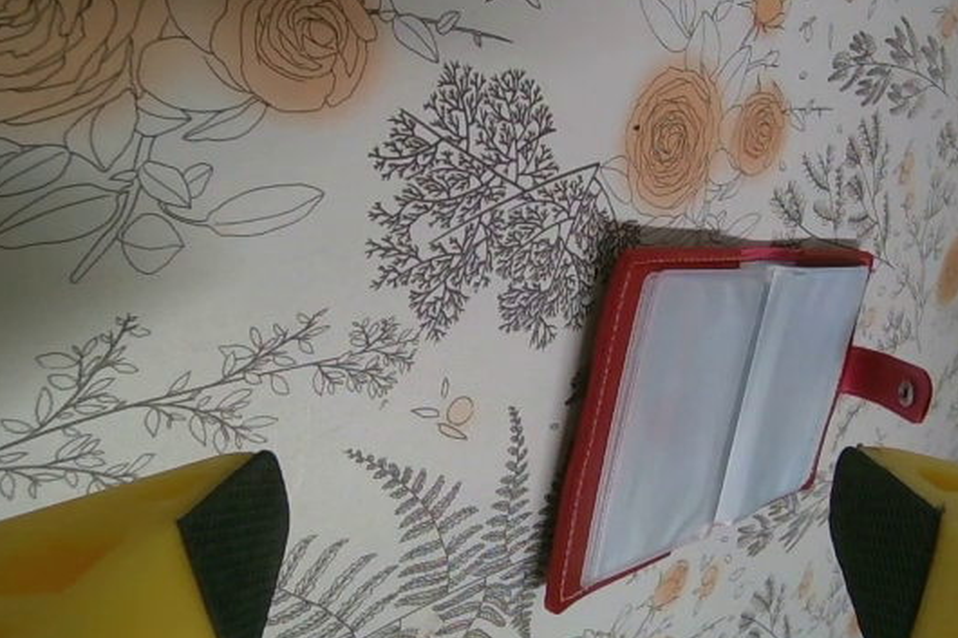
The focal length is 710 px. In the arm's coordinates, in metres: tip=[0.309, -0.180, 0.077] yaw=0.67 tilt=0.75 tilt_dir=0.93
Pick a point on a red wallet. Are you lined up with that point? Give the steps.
Red wallet: pixel (725, 364)
Where the gripper would land if lowered straight down: (341, 338)
Offset right in the image ≈ 0.119 m
Offset up in the image ≈ -0.043 m
Image right, in the arm's axes = (cos(yaw), sin(yaw)) = (cos(0.67), sin(0.67)) = (0.784, 0.621)
Image up, in the arm's axes = (-sin(yaw), cos(yaw)) = (-0.621, 0.784)
Move = offset right * image right + offset up * image up = 0.119 * (0.784, 0.621) + (-0.043) * (-0.621, 0.784) = (0.120, 0.040) m
Target = tip + move = (0.309, -0.180) + (0.120, 0.040) = (0.429, -0.140) m
Distance to move = sqrt(0.120^2 + 0.040^2) = 0.126 m
Lined up (within 0.02 m)? 0.126 >= 0.02, so no
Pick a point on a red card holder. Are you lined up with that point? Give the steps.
Red card holder: pixel (873, 376)
Where the gripper would land if lowered straight down: (341, 338)
Offset right in the image ≈ 0.215 m
Offset up in the image ≈ -0.081 m
Image right, in the arm's axes = (cos(yaw), sin(yaw)) = (cos(0.67), sin(0.67)) = (0.784, 0.621)
Image up, in the arm's axes = (-sin(yaw), cos(yaw)) = (-0.621, 0.784)
Move = offset right * image right + offset up * image up = 0.215 * (0.784, 0.621) + (-0.081) * (-0.621, 0.784) = (0.219, 0.070) m
Target = tip + move = (0.309, -0.180) + (0.219, 0.070) = (0.528, -0.110) m
Distance to move = sqrt(0.219^2 + 0.070^2) = 0.230 m
Lined up (within 0.02 m)? 0.230 >= 0.02, so no
